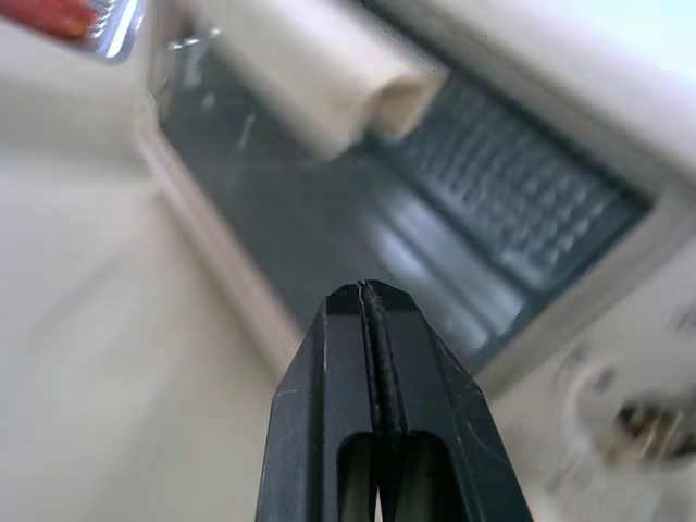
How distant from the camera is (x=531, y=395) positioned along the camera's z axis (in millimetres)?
133

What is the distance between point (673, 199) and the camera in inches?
3.81

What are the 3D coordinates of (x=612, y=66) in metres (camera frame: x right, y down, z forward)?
(0.061, -0.044, 0.097)

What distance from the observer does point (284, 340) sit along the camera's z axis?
189 millimetres

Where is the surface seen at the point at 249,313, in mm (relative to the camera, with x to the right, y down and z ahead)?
(-44, 25, 204)

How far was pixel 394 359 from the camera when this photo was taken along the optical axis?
6.6cm

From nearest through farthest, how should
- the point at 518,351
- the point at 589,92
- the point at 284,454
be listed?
the point at 284,454 → the point at 589,92 → the point at 518,351

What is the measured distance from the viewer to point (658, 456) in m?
0.112

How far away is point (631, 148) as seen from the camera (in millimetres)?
98

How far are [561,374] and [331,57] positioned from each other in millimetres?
110

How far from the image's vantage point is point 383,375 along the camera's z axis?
0.066 metres

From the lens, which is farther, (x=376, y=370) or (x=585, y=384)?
(x=585, y=384)

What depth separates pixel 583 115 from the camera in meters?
0.105

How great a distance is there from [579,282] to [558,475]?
0.061 m

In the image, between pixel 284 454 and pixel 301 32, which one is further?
pixel 301 32

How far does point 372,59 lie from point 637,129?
2.47 inches

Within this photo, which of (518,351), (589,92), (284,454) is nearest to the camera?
(284,454)

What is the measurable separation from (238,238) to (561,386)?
0.156 metres

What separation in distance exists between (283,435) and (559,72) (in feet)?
0.334

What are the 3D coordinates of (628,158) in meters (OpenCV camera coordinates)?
(0.068, -0.024, 0.101)

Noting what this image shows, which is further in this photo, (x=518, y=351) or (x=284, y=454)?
(x=518, y=351)

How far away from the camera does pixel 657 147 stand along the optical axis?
0.092 metres

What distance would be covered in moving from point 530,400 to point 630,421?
2.7 centimetres
